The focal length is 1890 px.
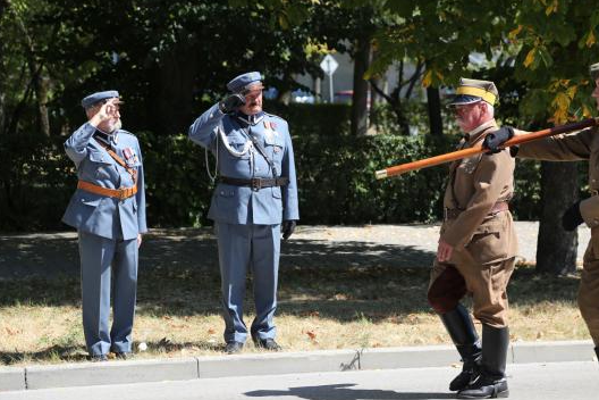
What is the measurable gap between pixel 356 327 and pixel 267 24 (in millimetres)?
11173

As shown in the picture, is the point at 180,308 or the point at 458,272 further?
the point at 180,308

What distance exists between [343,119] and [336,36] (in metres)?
28.7

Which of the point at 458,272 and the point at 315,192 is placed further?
the point at 315,192

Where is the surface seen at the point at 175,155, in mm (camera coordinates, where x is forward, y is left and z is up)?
(28006, 1837, 663)

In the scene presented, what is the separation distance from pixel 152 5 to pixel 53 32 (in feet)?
19.6

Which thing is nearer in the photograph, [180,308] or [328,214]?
[180,308]

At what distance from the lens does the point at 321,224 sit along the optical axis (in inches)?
1186

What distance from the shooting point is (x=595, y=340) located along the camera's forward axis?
33.8 ft

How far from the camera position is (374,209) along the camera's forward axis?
30314mm

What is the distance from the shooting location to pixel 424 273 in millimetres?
21732

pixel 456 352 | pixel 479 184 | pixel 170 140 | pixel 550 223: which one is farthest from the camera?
pixel 170 140

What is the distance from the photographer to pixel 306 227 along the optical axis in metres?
29.4

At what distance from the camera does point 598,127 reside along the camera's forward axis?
10.5m

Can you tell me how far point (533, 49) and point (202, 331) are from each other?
387 centimetres

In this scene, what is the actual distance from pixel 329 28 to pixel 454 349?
46.0ft

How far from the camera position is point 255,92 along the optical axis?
1383 cm

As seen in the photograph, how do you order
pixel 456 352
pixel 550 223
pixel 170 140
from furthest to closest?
1. pixel 170 140
2. pixel 550 223
3. pixel 456 352

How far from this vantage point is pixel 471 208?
1125cm

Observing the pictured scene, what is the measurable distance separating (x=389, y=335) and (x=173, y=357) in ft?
6.92

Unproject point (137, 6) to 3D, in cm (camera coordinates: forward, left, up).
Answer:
(2564, 219, 262)

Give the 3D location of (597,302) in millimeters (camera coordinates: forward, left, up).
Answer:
(10151, -1599, -551)

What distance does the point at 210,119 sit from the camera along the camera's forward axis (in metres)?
13.9
